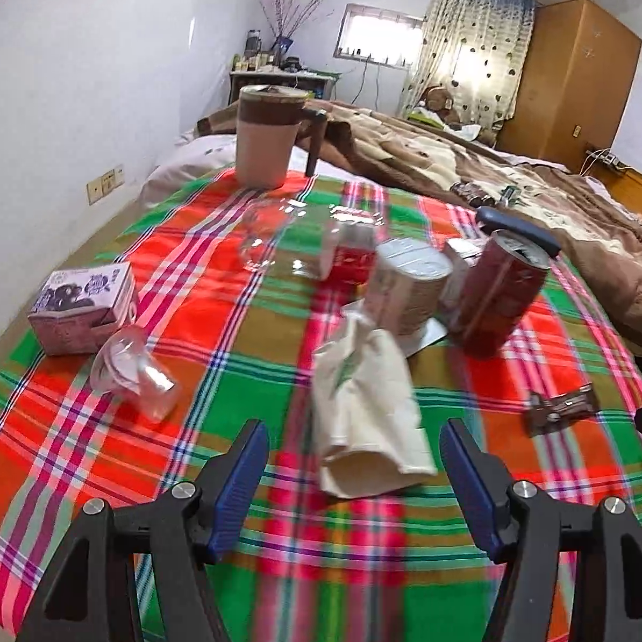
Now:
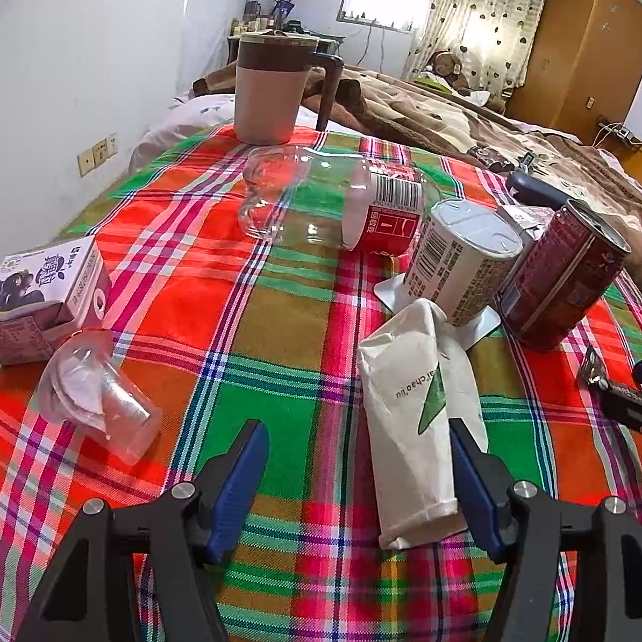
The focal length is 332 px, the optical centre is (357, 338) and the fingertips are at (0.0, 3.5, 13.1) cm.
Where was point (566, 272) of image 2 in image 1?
[491, 289]
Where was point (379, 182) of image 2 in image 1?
[344, 227]
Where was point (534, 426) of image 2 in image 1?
[468, 412]
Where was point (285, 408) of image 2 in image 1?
[268, 390]
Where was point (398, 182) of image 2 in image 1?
[358, 226]
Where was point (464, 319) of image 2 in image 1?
[409, 329]
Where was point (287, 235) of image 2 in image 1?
[277, 268]
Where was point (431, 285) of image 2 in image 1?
[378, 303]
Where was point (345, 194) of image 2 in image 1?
[322, 236]
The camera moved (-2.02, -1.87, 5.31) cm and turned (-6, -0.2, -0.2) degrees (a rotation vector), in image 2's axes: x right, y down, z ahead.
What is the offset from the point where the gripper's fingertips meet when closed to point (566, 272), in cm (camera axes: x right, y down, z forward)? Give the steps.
In image 1: (491, 289)
Lens distortion: too large to triangulate
Depth by eye ≈ 14.7 cm
Right of the camera ≈ 11.1 cm
Down from the camera ≈ -3.5 cm
Offset = (right, down, depth) − fingertips = (11.1, -3.5, 14.7) − (0.0, 3.5, 13.1) = (11.1, -7.0, 1.6) cm
Is that point where the fingertips would close? no
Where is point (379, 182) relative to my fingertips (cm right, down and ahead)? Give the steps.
In image 1: (344, 227)
Lens distortion: too large to triangulate
Depth by eye ≈ 16.4 cm
Right of the camera ≈ 1.2 cm
Down from the camera ≈ -8.4 cm
Offset = (right, down, depth) − fingertips = (1.2, -8.4, 16.4) − (0.0, 3.5, 13.1) = (1.2, -11.9, 3.3) cm
Is that point where the fingertips would close? no
